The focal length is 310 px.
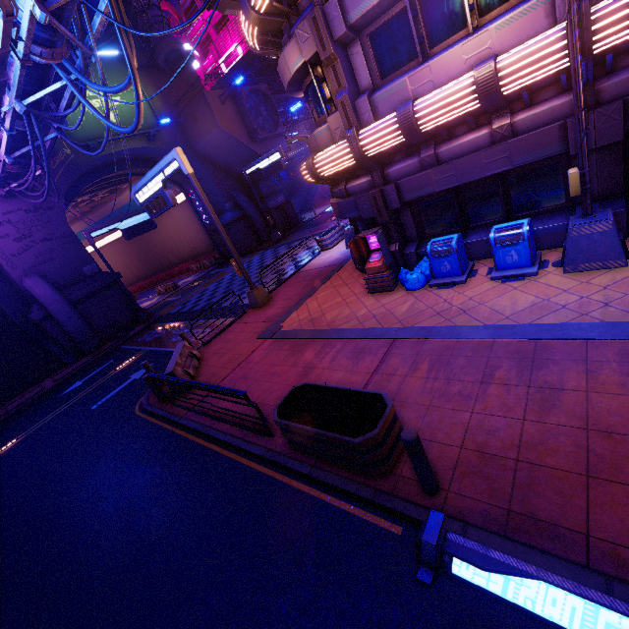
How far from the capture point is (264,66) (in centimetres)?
3853

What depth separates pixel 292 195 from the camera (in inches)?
1969

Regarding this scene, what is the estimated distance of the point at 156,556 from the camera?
5.43 meters

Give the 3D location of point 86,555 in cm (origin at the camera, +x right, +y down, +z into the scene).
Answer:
(-442, 469, 611)

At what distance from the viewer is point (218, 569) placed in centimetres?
477

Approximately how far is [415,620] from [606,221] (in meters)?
7.77

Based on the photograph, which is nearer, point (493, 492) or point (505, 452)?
point (493, 492)

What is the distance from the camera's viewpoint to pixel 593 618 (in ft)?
9.17

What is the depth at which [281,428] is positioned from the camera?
5.67 meters

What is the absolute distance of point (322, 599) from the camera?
389cm

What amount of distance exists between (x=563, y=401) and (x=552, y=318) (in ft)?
7.16

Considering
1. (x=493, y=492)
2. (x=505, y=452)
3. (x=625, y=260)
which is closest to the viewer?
(x=493, y=492)

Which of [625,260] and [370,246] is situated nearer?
[625,260]

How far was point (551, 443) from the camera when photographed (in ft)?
13.6

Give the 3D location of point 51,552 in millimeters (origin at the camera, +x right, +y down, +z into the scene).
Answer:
(-5512, 4997, 6594)

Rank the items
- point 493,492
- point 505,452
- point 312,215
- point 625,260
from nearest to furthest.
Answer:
1. point 493,492
2. point 505,452
3. point 625,260
4. point 312,215

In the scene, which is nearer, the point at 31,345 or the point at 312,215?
the point at 31,345

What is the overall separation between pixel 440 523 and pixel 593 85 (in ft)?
28.6

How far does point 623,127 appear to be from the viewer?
6406 millimetres

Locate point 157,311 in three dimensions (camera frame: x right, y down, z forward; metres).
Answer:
(-13.19, -0.29, 26.47)

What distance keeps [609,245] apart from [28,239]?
2916 cm

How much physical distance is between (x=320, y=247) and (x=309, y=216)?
20.7 metres

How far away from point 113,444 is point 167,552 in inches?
215
